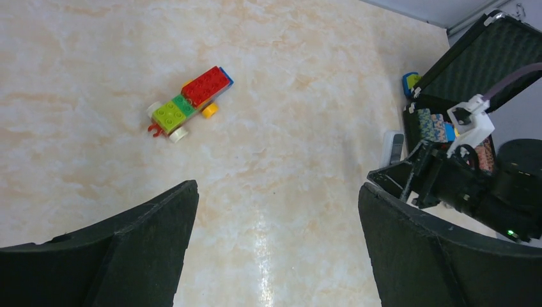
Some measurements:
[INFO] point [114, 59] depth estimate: 40.6 centimetres.
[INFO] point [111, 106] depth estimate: 39.0 centimetres.
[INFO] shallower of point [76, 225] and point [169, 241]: Point [169, 241].
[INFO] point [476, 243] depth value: 7.3 centimetres.
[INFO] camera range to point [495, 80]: 63.7 centimetres.
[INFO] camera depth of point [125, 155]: 38.4 centimetres.
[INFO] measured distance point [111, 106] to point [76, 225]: 16.5 centimetres.
